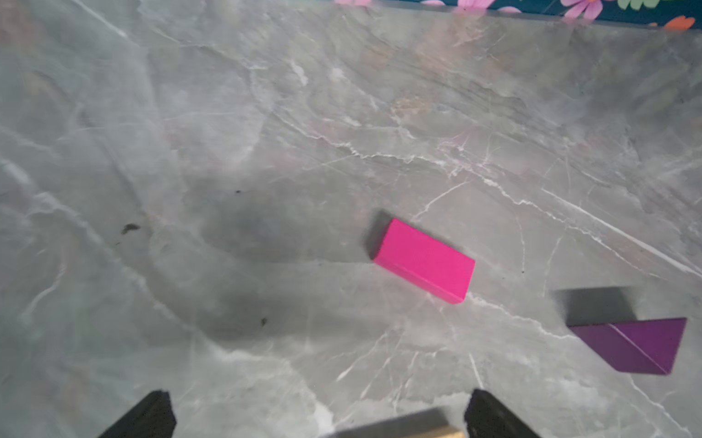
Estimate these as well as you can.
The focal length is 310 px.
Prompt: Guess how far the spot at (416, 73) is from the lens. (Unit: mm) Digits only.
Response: 281

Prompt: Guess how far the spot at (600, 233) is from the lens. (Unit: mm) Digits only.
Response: 257

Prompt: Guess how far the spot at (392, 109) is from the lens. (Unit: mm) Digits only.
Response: 262

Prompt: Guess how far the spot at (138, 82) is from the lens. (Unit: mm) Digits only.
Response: 226

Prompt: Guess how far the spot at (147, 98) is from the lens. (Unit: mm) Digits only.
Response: 223

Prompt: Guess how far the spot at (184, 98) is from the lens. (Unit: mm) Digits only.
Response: 228

